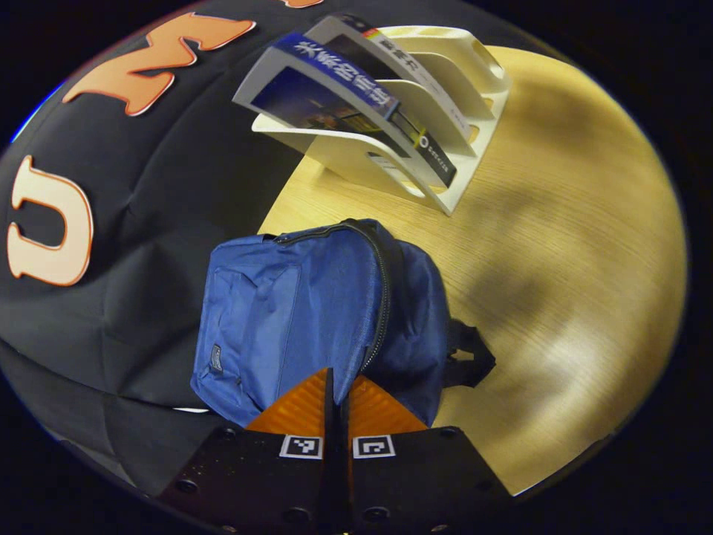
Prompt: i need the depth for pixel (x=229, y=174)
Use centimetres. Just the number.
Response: 42.8

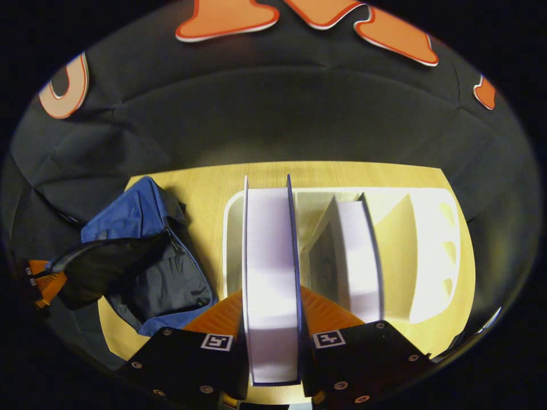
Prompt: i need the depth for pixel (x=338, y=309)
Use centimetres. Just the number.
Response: 9.7

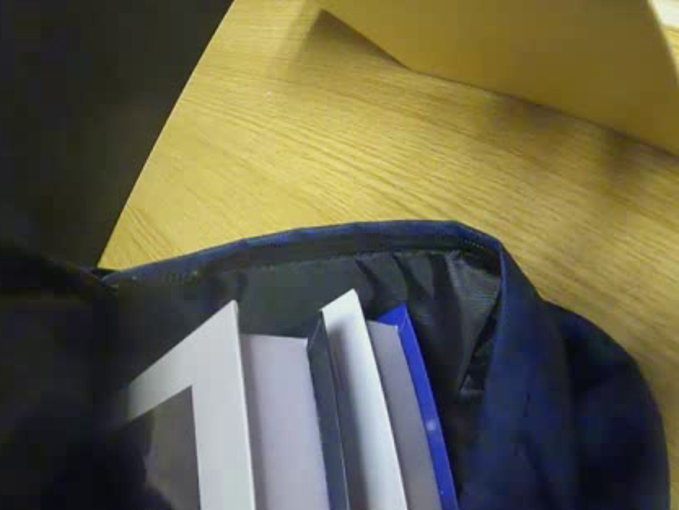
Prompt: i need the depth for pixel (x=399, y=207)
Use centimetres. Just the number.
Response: 23.6

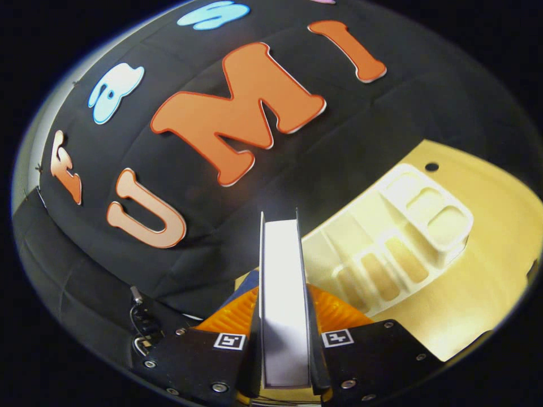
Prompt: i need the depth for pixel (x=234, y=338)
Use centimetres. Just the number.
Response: 6.1

